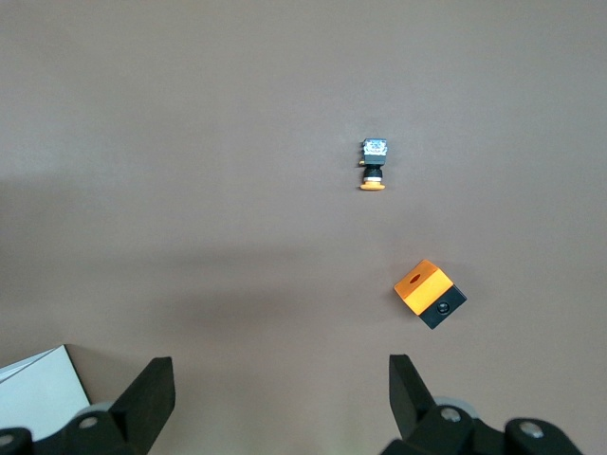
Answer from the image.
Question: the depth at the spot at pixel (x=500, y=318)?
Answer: 61.9 cm

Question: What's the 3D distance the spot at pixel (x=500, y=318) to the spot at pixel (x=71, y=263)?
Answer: 74.2 cm

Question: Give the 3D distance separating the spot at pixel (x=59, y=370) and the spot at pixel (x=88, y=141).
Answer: 38.9 cm

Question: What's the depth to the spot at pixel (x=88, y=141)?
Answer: 60.5 cm

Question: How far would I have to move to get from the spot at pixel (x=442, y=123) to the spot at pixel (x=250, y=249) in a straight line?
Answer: 37.2 cm

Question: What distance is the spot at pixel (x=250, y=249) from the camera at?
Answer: 61.8 cm

